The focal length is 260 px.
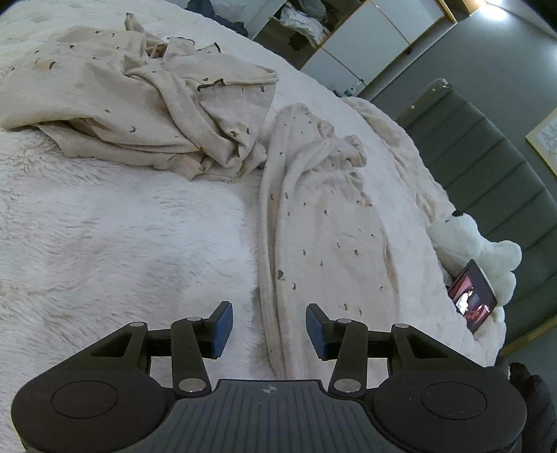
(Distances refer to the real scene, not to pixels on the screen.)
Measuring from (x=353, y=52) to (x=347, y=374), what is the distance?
2304 mm

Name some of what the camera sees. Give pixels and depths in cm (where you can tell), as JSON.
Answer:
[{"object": "phone", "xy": [472, 296], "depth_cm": 63.4}, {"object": "white plush toy", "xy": [477, 244], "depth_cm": 66.8}, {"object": "crumpled cream garment", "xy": [139, 104]}]

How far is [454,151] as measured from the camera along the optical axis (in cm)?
123.4

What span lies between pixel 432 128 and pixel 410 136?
0.595ft

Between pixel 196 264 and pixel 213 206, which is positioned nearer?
pixel 196 264

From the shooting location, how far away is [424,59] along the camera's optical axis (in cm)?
153.1

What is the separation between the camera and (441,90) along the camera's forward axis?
1275 millimetres

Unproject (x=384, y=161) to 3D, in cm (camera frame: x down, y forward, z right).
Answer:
(-32.1, 87.4, 42.2)

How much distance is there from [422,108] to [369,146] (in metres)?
1.058

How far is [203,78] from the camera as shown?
0.236 meters

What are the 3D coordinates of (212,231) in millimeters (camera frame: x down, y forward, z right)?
(-15, 226, -52)

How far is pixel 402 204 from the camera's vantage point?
27.30 inches

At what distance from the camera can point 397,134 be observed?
1.168 m

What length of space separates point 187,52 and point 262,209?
0.318m

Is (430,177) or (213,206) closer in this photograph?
(213,206)

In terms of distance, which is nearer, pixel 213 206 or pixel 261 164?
pixel 213 206

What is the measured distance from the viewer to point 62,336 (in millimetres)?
112

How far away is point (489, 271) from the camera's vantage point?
652 mm
